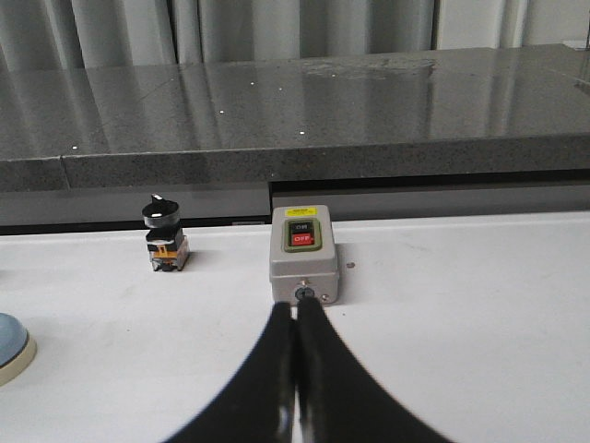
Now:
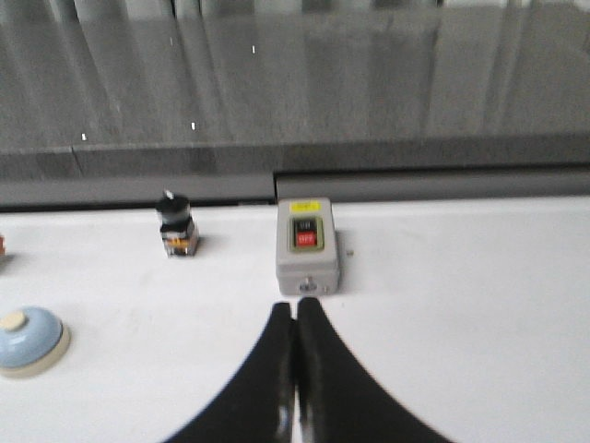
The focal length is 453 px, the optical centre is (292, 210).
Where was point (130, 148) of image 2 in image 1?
[120, 157]
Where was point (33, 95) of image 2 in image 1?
[29, 119]
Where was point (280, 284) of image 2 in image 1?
[274, 289]
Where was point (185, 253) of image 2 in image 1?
[173, 267]
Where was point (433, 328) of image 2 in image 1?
[445, 333]
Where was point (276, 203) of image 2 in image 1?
[272, 220]
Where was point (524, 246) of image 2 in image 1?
[538, 254]
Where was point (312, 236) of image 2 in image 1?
[308, 237]
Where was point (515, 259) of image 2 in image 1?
[530, 266]
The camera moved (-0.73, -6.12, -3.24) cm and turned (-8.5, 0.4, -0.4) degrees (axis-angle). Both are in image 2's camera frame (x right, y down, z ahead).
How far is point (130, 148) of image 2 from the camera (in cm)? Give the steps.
Match in image 1: (120, 157)
Lens distortion: small
Corrected for the turn = (120, 157) rotated by (8.5, -0.4, 0.4) degrees = (112, 86)
Disparity in y = 86 − 148 = -62 px
Pixels from centre = 86 − 210 = -124 px
Depth = (focal length × move down − pixels from centre × move ahead) ÷ disparity = (453 × (-6.12) − (-124) × (-3.24)) ÷ (-62) = (-2772.36 − 401.76) ÷ (-62) = -3174.12 ÷ (-62) = 51.2 cm
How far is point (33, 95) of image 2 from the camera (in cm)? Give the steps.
Match in image 1: (29, 119)
Lens distortion: small
Corrected for the turn = (29, 119) rotated by (8.5, -0.4, 0.4) degrees = (14, 44)
Disparity in y = 44 − 95 = -51 px
Pixels from centre = 44 − 210 = -166 px
Depth = (focal length × move down − pixels from centre × move ahead) ÷ disparity = (453 × (-6.12) − (-166) × (-3.24)) ÷ (-51) = (-2772.36 − 537.84) ÷ (-51) = -3310.2 ÷ (-51) = 64.9 cm
